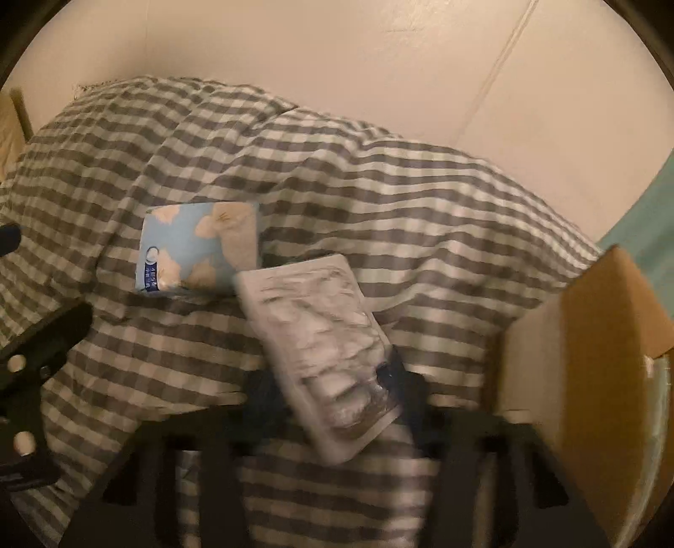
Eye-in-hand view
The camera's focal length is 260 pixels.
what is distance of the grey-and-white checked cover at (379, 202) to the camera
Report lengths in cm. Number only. 16.6
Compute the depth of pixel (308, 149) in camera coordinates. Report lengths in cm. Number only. 16.6
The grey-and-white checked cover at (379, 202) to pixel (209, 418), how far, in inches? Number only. 6.1
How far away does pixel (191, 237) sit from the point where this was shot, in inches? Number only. 4.6
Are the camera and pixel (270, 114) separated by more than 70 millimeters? Yes
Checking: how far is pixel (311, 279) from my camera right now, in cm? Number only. 11.8
